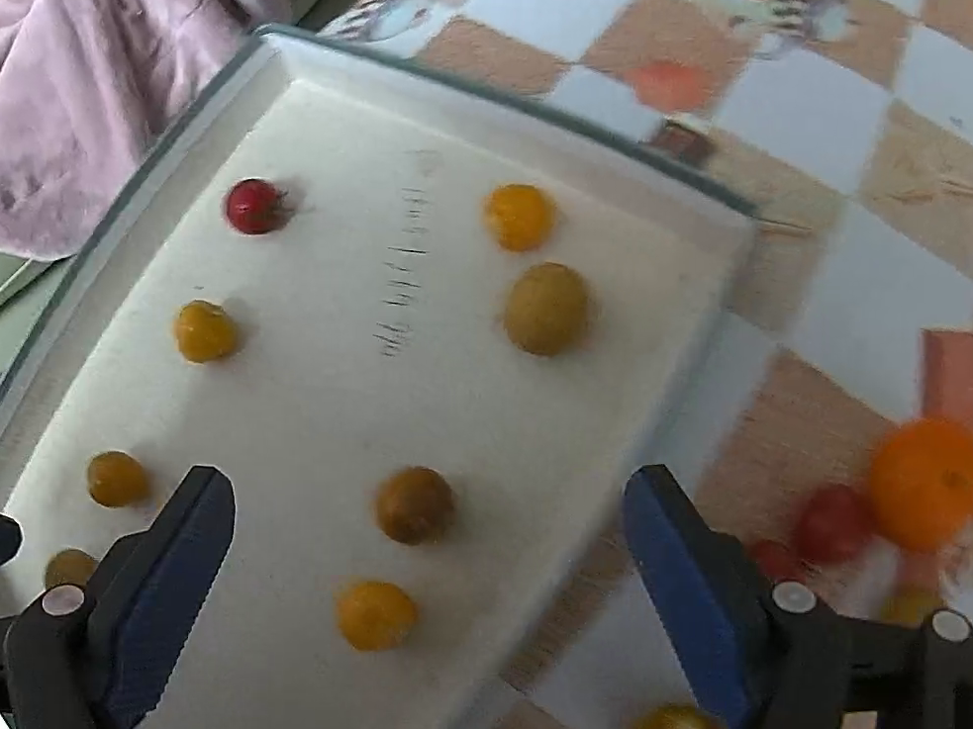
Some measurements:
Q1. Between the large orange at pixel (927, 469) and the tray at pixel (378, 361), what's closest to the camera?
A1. the large orange

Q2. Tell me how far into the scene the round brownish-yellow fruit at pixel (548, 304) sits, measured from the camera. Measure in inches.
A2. 6.6 in

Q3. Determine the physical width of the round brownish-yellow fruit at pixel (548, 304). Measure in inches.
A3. 0.9 in

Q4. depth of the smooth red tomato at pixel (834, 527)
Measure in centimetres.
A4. 13.0 cm

